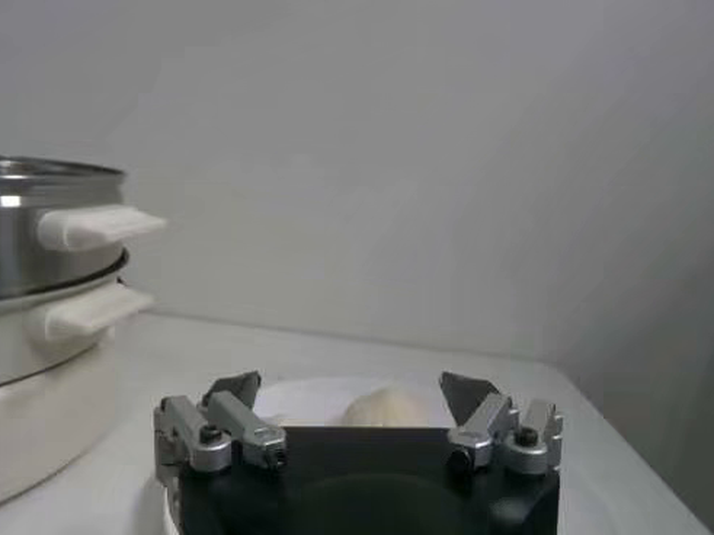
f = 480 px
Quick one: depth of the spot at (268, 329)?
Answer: 683 millimeters or so.
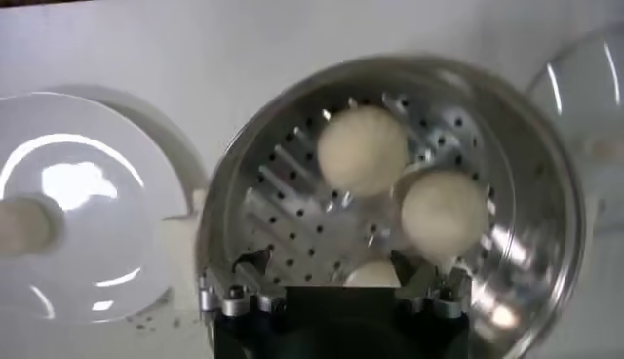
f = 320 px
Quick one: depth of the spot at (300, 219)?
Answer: 308 millimeters or so.
